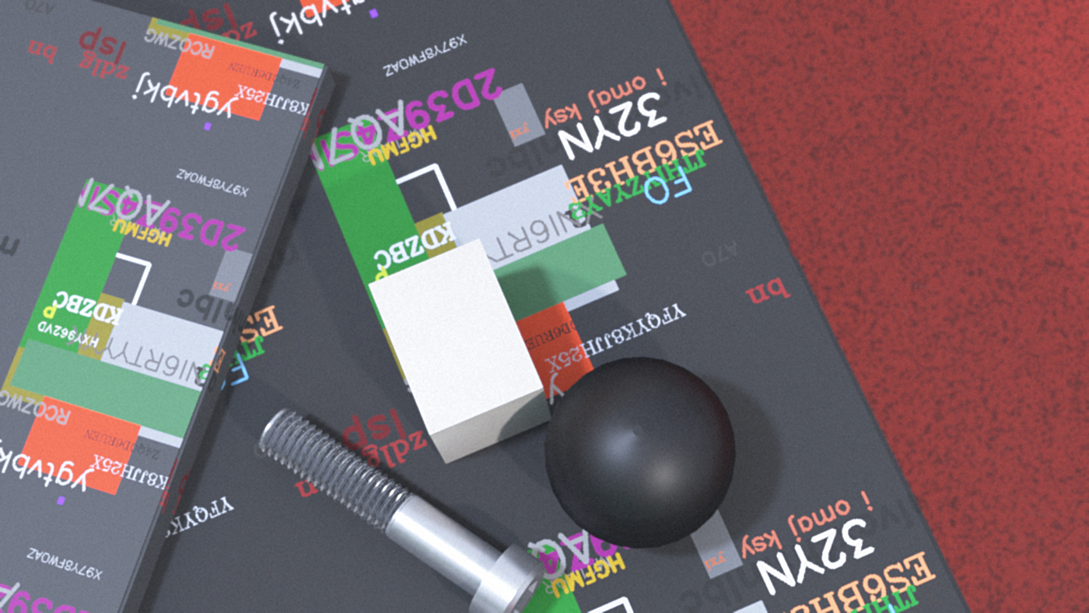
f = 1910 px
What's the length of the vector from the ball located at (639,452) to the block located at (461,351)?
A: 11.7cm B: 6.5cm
B

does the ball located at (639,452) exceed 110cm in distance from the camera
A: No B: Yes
A

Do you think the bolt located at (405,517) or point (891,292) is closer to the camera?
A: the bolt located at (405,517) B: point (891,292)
A

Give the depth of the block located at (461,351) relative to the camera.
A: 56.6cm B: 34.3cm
A

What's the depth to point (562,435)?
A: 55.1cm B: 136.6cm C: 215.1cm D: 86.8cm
A

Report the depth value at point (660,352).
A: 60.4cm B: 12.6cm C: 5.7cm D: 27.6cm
A

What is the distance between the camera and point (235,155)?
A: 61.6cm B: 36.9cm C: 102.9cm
A

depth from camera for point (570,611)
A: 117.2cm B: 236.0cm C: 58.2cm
C

